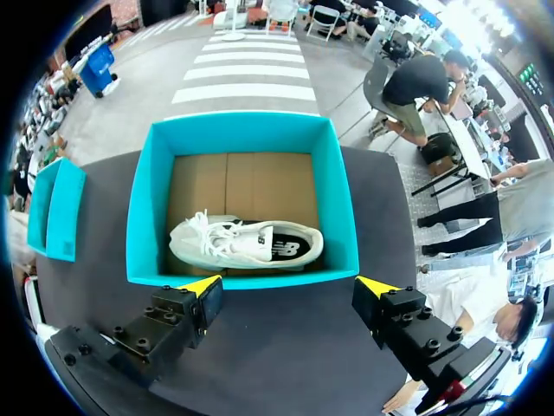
Prompt: Depth reading at point column 294, row 237?
Response: It's roughly 0.35 meters from the lens.

Prompt: What's the camera's distance to point column 419, row 281?
Response: About 1.27 meters.

Prompt: Depth reading at point column 348, row 66?
Response: 2.00 meters from the camera.

Prompt: How far from the camera would you say point column 431, row 145 is?
Response: About 1.56 meters.

Prompt: Can you estimate how far point column 348, row 66 is from point column 431, row 145?
Response: About 1.69 meters apart.

Prompt: How far from the camera would you say point column 176, row 260 is?
Response: Maybe 0.33 meters.

Prompt: i need the depth for point column 165, row 108
Response: It's 1.29 meters away.

Prompt: Can you tell if point column 238, row 169 is more than 0.54 meters away from the camera?
Response: Nope.

